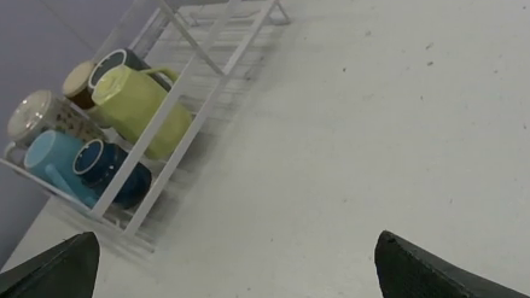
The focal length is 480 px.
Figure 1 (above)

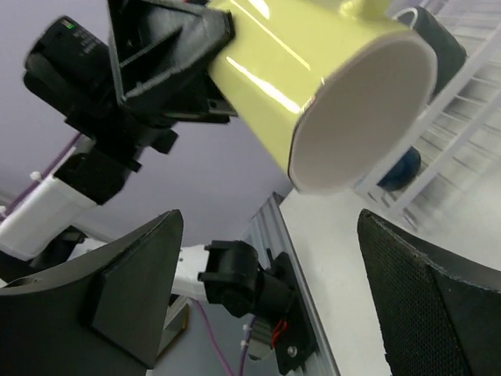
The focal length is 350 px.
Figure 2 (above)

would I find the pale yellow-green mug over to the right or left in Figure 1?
Left.
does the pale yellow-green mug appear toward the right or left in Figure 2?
Right.
